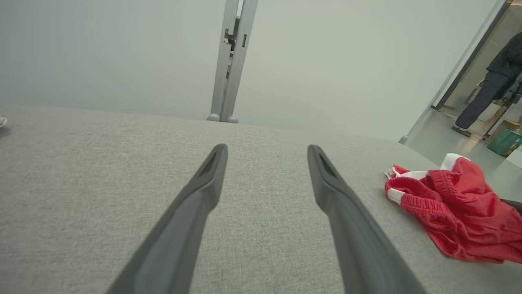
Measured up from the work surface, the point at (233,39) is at 11.5 cm.
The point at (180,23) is 12.4 cm above the work surface.
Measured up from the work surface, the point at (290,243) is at 0.0 cm.
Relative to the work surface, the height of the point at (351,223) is 12.3 cm.
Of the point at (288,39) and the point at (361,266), the point at (361,266) is lower.
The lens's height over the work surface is 17.2 cm.
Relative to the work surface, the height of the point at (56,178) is 0.0 cm.
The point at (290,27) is 18.5 cm above the work surface.
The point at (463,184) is 5.8 cm above the work surface.
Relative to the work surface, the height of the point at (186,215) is 11.3 cm.
